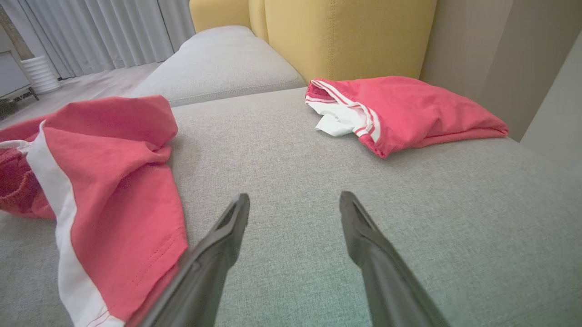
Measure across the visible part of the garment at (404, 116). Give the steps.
Physical size ≈ 22.3 cm
Edges: (321, 119), (490, 113)
Size in the image = sqrt((490 - 321)^2 + (119 - 113)^2) = 169 px
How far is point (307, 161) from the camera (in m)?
0.249
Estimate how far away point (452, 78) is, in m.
0.578
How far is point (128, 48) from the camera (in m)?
3.146
